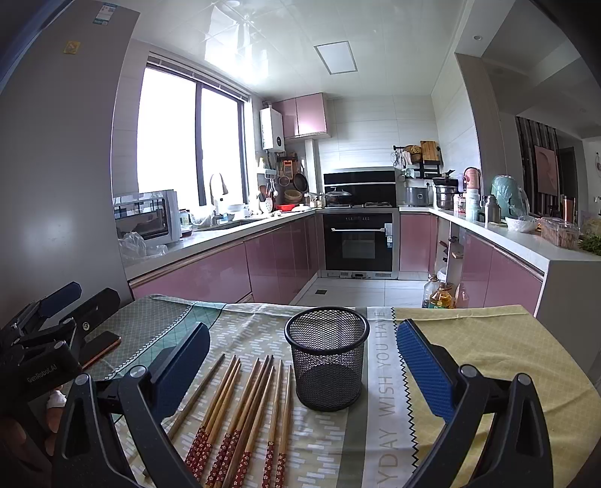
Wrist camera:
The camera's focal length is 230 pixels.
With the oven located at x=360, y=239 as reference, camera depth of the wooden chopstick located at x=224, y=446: closer.
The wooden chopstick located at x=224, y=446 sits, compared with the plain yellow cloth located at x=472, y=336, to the left in the photo.
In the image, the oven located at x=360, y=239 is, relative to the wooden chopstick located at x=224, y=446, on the right.
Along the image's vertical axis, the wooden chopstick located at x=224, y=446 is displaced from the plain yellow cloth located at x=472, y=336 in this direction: down.
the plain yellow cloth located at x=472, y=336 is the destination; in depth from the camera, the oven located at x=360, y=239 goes closer
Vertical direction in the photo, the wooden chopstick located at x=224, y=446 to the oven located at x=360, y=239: up.
